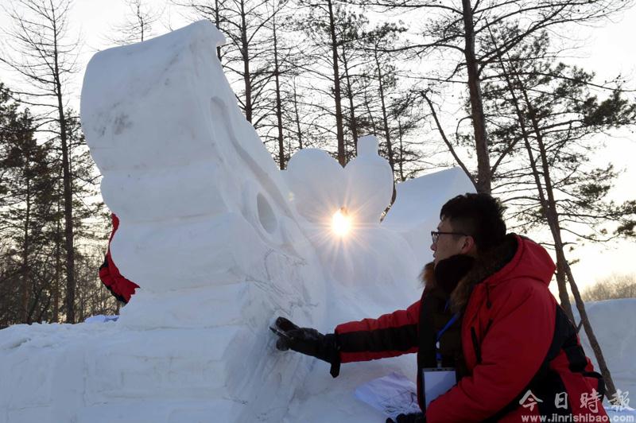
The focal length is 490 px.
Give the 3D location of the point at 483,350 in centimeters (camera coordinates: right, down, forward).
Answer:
(55, 46, 163)

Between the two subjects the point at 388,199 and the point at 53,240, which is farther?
the point at 53,240

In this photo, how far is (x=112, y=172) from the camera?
75.5 inches

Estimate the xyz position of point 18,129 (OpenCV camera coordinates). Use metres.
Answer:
(-6.88, -1.89, 11.30)

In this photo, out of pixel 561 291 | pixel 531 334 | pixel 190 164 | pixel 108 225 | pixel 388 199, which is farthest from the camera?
pixel 108 225

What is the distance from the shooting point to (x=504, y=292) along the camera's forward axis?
166cm

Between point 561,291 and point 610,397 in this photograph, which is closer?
point 610,397

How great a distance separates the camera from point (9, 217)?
48.2 feet

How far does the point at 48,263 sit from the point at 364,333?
14672 millimetres

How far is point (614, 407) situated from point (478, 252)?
1576 mm

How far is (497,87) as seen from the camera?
10109 millimetres

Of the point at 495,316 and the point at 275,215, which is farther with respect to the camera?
the point at 275,215

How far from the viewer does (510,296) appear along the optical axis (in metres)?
1.63

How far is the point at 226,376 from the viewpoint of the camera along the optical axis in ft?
5.57

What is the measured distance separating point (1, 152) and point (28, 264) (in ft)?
9.91

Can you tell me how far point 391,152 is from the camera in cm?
1373

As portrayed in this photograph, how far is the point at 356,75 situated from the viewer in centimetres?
1207

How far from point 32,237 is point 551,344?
15.3 meters

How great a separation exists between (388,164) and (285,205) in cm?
108

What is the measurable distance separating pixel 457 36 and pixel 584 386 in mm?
6827

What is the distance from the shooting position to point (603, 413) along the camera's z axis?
1.68 metres

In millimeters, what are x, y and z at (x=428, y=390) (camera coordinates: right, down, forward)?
(410, 660, 1817)

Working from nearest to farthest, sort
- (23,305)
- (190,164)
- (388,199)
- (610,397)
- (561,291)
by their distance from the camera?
(190,164)
(388,199)
(610,397)
(561,291)
(23,305)
